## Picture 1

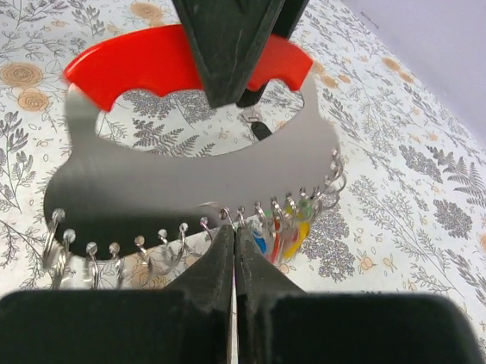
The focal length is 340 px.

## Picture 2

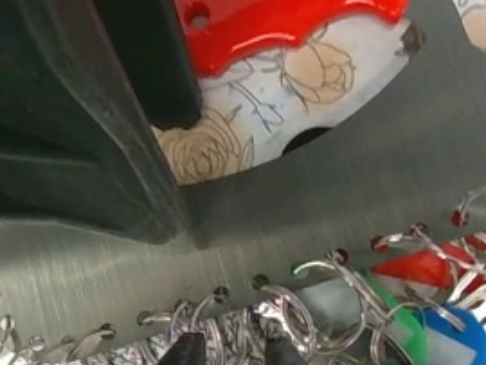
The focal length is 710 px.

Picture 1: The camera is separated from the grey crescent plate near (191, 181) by 14.2 centimeters.
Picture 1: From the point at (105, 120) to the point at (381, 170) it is 33.4 centimeters.
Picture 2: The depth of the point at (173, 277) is 17.7 centimeters.
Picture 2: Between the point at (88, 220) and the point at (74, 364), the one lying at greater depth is the point at (74, 364).
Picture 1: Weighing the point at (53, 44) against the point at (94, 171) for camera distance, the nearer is the point at (94, 171).
